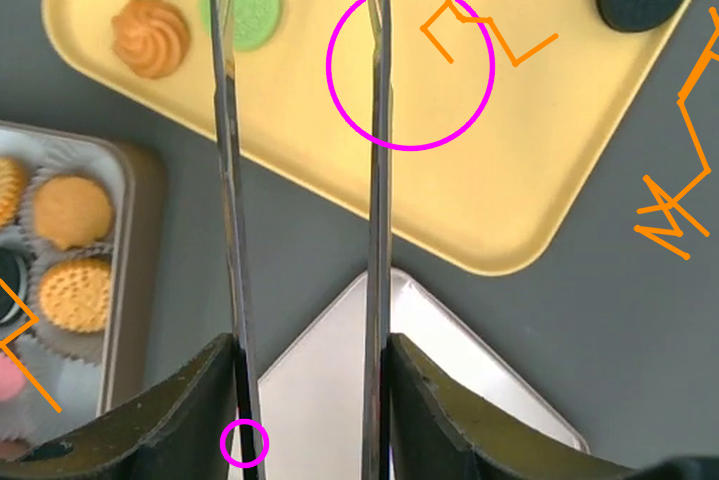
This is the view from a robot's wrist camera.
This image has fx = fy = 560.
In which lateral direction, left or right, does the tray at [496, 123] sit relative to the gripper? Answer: right
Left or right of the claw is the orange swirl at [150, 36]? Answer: left
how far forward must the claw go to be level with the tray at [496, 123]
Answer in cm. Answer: approx. 18.0 centimetres
